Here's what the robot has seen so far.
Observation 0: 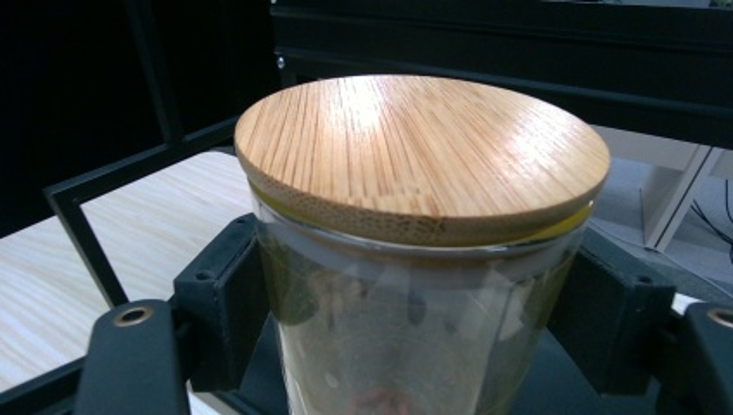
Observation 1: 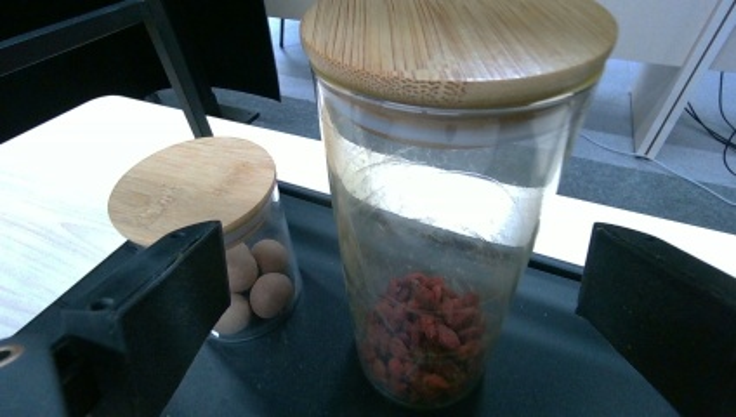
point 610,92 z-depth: 168.0 cm
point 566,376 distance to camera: 17.9 cm
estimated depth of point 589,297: 9.1 cm
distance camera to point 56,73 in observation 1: 97.0 cm
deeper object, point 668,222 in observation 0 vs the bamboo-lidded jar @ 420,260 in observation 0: point 668,222 in observation 0
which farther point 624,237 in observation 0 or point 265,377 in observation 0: point 624,237 in observation 0
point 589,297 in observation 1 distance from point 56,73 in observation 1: 128.4 cm
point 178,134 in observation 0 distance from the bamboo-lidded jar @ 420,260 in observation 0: 25.6 cm
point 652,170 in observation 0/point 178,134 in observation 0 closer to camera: point 178,134 in observation 0
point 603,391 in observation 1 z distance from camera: 17.3 cm
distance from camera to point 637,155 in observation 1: 132.8 cm
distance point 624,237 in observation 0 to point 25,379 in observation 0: 172.4 cm
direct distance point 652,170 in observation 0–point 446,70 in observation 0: 187.5 cm
